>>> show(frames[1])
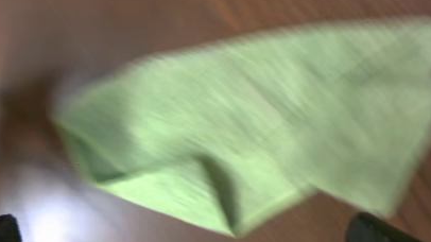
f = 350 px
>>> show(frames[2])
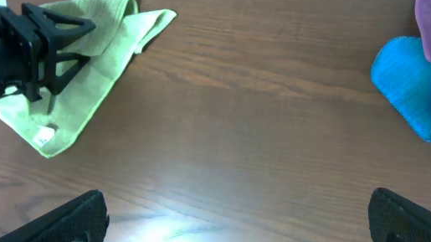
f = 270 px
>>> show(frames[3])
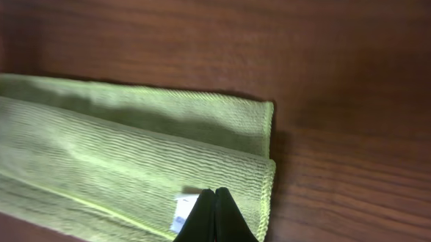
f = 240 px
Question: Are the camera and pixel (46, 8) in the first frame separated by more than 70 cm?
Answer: no

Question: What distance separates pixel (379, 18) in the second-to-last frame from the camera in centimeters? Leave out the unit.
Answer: 35.4

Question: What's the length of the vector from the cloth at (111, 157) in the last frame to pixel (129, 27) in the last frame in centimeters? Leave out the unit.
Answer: 10.3

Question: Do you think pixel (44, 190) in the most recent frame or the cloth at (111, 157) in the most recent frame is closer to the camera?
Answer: cloth at (111, 157) in the most recent frame

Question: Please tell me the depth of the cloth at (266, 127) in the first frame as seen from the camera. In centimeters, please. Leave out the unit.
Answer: 29.7

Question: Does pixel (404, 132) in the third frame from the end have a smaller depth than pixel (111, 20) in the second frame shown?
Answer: yes

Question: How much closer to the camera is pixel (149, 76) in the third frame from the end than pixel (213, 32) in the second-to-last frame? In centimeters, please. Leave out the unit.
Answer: 10.4

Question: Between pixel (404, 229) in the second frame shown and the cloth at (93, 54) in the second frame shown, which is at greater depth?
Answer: cloth at (93, 54) in the second frame shown

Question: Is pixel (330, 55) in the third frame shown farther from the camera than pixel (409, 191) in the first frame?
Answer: no

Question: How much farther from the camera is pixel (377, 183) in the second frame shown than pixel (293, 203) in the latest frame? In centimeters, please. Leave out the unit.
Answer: 16.3

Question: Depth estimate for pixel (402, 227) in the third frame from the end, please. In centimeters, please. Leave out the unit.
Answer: 29.2

